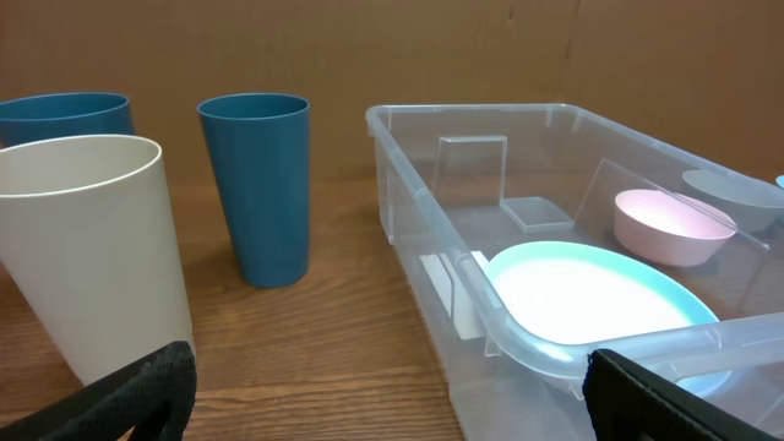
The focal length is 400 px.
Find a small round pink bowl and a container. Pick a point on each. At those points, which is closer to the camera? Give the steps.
Small round pink bowl: pixel (674, 233), depth: about 35.6 cm
Container: pixel (505, 175), depth: about 52.5 cm
Depths: 35.6 < 52.5
Closer to the camera: small round pink bowl
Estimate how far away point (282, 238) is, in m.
0.355
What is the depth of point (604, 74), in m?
0.602
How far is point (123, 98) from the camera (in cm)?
32.2
